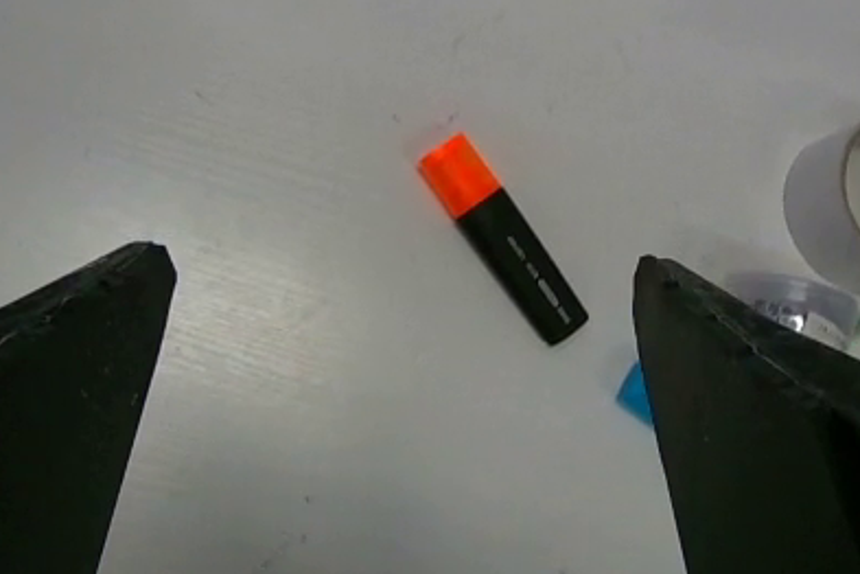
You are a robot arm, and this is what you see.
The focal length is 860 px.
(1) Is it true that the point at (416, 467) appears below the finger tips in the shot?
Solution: yes
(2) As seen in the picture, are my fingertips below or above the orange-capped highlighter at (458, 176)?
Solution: below
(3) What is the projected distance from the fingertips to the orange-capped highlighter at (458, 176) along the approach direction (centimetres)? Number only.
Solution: 16.4
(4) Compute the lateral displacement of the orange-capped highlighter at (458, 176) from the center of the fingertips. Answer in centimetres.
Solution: right: 1.7
